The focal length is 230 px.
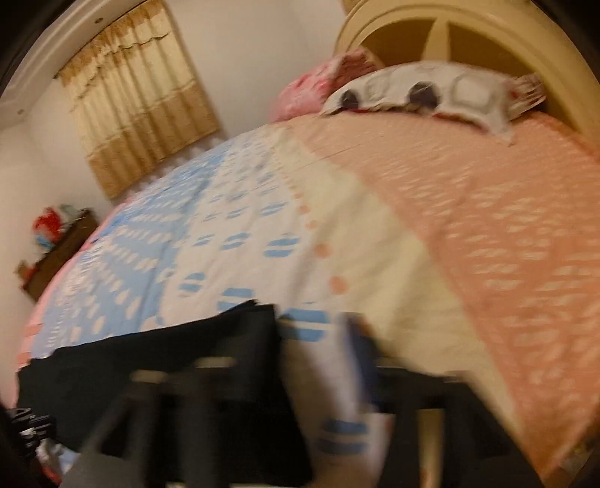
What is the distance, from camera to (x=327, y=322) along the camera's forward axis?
13.4 cm

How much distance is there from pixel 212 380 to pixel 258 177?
0.35 m

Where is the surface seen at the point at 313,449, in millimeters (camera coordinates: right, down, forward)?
(6, 96, 86)

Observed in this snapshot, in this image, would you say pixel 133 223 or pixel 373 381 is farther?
pixel 133 223

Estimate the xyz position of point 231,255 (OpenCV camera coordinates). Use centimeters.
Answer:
(-6.6, -0.3, 20.5)

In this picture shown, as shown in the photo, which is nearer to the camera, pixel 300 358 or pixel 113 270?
pixel 300 358

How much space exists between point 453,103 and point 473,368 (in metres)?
0.41

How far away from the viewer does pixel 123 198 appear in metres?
1.95

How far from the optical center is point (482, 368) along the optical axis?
0.09m

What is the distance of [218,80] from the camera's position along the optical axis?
5.180 ft

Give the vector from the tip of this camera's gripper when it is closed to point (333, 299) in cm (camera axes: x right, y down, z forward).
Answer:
(1.8, -1.1, 1.3)

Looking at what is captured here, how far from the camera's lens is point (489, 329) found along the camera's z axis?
9.6cm

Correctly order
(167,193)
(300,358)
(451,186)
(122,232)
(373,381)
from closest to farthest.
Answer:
(373,381), (300,358), (451,186), (122,232), (167,193)

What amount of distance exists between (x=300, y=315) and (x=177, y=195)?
535 mm

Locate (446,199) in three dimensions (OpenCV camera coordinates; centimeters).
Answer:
(12.2, -5.0, 16.4)

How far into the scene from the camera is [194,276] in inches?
7.91

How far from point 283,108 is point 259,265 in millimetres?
1098

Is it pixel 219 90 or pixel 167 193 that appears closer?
pixel 167 193

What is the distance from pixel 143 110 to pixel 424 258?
99.89 inches

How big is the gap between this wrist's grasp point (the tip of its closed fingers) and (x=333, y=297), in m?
0.03

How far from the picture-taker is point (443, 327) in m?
0.11

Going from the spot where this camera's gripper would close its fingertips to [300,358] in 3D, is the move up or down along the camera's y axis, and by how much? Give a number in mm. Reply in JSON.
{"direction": "down", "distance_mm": 20}

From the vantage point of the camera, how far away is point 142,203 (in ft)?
2.40

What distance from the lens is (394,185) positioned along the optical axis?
0.658ft

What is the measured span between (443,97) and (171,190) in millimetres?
746

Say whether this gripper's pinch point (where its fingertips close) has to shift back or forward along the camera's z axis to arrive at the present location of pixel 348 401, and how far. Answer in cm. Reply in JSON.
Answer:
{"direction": "back", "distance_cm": 2.8}

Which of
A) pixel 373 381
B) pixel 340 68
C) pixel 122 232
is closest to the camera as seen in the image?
pixel 373 381
